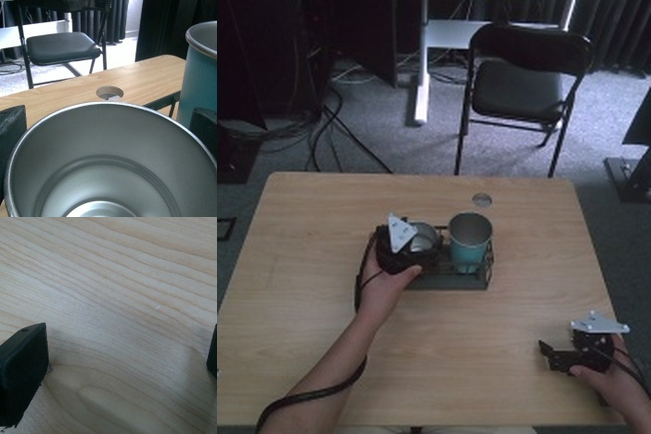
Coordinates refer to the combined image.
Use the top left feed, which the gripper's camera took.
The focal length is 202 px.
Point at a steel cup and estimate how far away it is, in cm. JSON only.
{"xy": [115, 162], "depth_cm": 10.3}
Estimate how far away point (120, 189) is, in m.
0.11
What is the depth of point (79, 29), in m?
2.12
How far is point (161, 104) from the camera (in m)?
0.18
